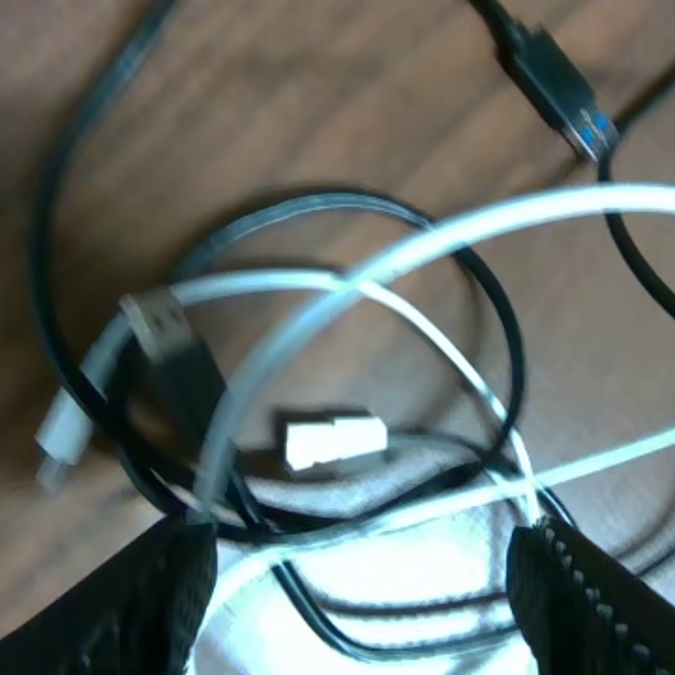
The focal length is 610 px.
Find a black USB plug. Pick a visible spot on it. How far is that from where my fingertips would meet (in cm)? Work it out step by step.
Where the fingertips would meet: pixel (358, 554), depth ≈ 9.5 cm
Black USB plug: pixel (544, 75), depth ≈ 17.5 cm
Forward = object depth − fingertip depth = 17.5 − 9.5 = 8.0 cm
Right of the fingertips ≈ 5.3 cm
Down from the fingertips ≈ -10.9 cm
Distance = √(forward² + right² + down²) = √(8.0² + 5.3² + (-10.9)²) = 14.5 cm
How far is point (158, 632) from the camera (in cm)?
8.2
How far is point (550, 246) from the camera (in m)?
0.183
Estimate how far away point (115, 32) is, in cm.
14.1
